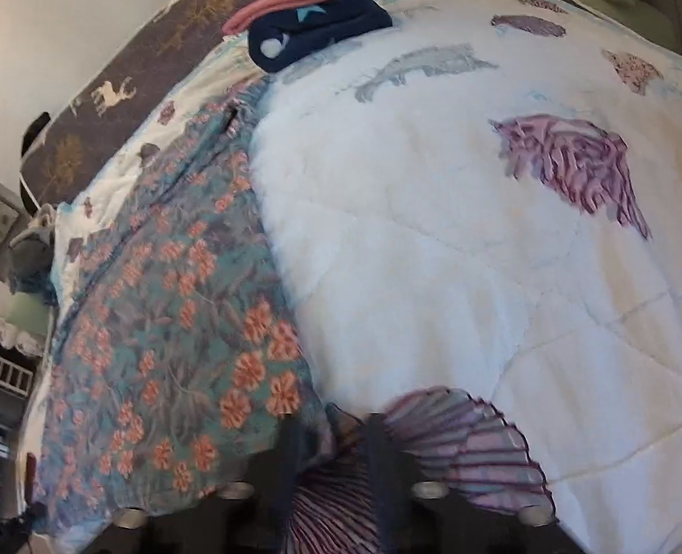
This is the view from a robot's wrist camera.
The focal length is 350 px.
Q: Is the point at column 199, row 487 farther from the camera than the point at column 136, row 292, or is it the other way around?
A: point at column 136, row 292
Q: Are the camera and the point at column 198, row 439 separated by more than 11 inches? (Y/N)
A: N
Q: how far the point at column 136, row 292 from the point at column 498, row 494
(Unit: inches)
A: 11.7
Q: Camera-to-point at column 148, row 265 range in inches?
A: 10.9
